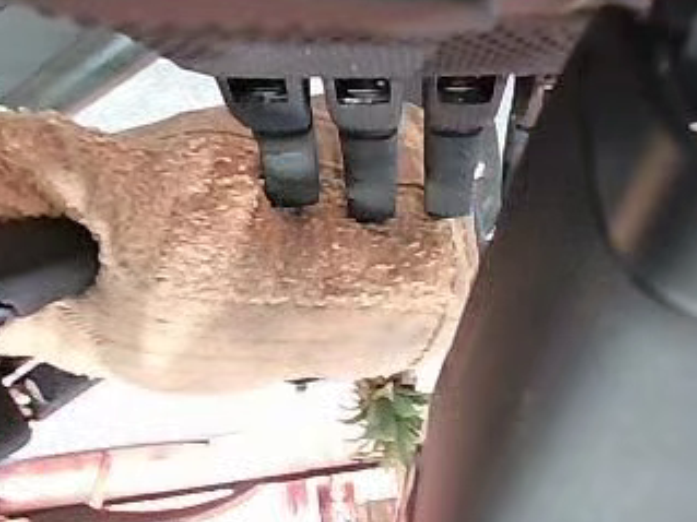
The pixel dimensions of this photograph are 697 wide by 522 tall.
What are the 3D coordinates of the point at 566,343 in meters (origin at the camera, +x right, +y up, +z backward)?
(0.023, -0.009, -0.070)

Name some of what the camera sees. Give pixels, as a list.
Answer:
- cloth (169, 256)

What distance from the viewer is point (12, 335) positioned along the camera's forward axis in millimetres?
205

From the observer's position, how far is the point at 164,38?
0.080m

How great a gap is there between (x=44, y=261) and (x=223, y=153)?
5.2 cm

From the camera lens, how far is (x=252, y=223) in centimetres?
16.8

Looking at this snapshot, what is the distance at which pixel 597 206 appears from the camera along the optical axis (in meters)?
0.064

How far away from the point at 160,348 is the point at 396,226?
7.1 cm

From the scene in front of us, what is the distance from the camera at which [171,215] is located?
170 mm

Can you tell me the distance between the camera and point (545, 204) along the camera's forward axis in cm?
7.1

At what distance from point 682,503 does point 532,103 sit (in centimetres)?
8.0

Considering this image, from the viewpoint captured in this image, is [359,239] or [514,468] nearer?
[514,468]

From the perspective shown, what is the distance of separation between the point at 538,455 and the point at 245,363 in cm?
11.9

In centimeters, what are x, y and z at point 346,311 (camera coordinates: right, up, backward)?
(0.0, -1.3, -17.0)

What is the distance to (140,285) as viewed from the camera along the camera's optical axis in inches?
6.89

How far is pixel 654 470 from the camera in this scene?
2.81 inches

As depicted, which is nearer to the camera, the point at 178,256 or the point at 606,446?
the point at 606,446
